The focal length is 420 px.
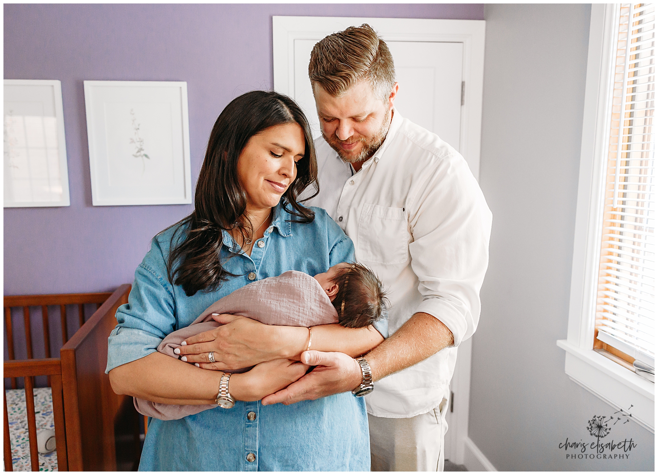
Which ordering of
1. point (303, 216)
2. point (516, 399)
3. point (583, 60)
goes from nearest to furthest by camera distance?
point (303, 216) < point (583, 60) < point (516, 399)

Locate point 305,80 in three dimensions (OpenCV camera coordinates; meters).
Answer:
(-0.13, -0.85, 2.29)

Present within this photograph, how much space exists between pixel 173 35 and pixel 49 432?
6.40ft

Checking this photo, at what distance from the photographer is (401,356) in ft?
3.51

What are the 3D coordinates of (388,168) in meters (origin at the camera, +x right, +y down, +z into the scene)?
(0.19, -0.22, 1.33)

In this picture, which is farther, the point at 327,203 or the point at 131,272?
the point at 131,272

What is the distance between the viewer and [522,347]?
1.98 meters

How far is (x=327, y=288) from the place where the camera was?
103cm

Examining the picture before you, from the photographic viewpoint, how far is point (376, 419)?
4.65ft

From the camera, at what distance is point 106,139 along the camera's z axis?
2240 mm

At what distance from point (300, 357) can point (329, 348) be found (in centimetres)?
7

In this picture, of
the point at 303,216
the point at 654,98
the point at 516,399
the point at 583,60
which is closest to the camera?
the point at 303,216

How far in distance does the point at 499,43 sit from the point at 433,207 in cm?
143

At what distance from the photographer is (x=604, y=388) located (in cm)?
146

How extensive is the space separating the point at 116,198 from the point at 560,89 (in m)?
2.19

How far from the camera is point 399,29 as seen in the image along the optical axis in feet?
7.49

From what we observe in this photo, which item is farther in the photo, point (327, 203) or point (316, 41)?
point (316, 41)

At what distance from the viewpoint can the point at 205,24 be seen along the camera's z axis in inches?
87.4

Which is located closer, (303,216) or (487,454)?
(303,216)

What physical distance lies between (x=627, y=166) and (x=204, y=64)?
197 cm

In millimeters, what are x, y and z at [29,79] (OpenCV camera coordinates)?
(-1523, -805, 2160)

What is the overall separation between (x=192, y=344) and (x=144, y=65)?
1829mm

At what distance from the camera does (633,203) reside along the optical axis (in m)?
1.43
